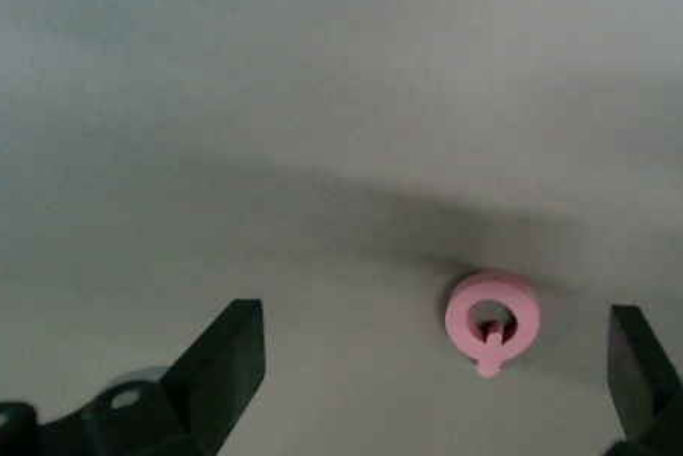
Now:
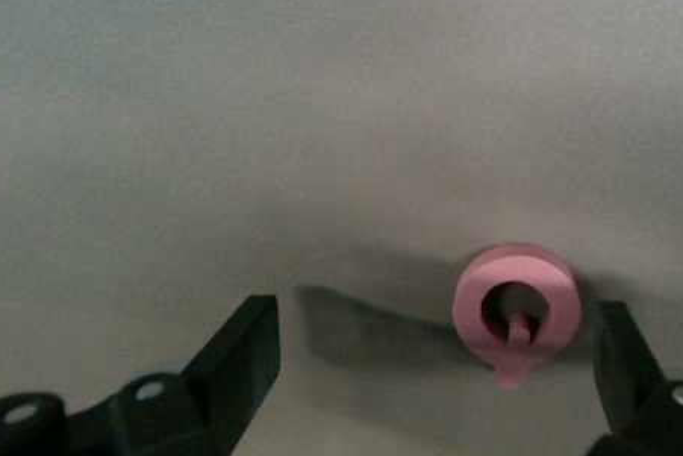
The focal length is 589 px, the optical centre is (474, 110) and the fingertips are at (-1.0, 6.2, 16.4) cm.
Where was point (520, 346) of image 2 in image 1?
[494, 346]
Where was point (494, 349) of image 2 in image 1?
[475, 347]
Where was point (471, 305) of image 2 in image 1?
[459, 314]
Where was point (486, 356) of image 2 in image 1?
[469, 352]
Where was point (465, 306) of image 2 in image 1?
[454, 315]
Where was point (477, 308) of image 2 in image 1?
[463, 317]
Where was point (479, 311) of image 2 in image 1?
[464, 319]
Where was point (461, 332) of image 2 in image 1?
[451, 334]
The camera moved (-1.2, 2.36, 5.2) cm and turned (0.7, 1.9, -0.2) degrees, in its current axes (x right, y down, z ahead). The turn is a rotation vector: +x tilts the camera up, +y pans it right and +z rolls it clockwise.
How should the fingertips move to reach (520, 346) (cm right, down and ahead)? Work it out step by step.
In image 1: (494, 346)
Lens distortion: small
Without the rotation = (494, 346) rotated by (-0.7, -1.9, 0.2) degrees = (474, 354)
Parallax in x = 474 - 520 = -46 px
Pixels from centre = 474 - 474 = 0 px
Depth = (focal length * move right - pixels from centre * move ahead) / parallax = (589 * (-1.2) - 0 * 5.2) / (-46) = (-706.8 - 0) / (-46) = -706.8 / (-46) = 15.4 cm
Right of the camera = (x - centre x) * depth / focal length = (520 - 474) * 15.4 / 589 = 1.2 cm
Down from the camera = (y - centre y) * depth / focal length = (346 - 110) * 15.4 / 589 = 6.2 cm
From the fingertips = (right, down, depth) - fingertips = (1.2, 6.2, 15.4) - (-1.0, 6.2, 16.4) = (2.2, 0.0, -1.0) cm
Would closing now pinch that exact spot? maybe
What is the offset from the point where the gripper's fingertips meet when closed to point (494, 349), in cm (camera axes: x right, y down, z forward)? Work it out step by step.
In image 1: (475, 347)
Lens distortion: small
Without the rotation = (475, 347) rotated by (-0.7, -1.9, 0.2) degrees = (455, 355)
Parallax in x = 455 - 494 = -39 px
Pixels from centre = 455 - 474 = -19 px
Depth = (focal length * move right - pixels from centre * move ahead) / parallax = (589 * (-1.2) - (-19) * 5.2) / (-39) = (-706.8 - (-98.8)) / (-39) = -608 / (-39) = 15.6 cm
Right of the camera = (x - centre x) * depth / focal length = (494 - 474) * 15.6 / 589 = 0.5 cm
Down from the camera = (y - centre y) * depth / focal length = (349 - 110) * 15.6 / 589 = 6.3 cm
From the fingertips = (right, down, depth) - fingertips = (0.5, 6.3, 15.6) - (-1.0, 6.2, 16.4) = (1.5, 0.1, -0.8) cm
Would closing now pinch that exact spot? yes
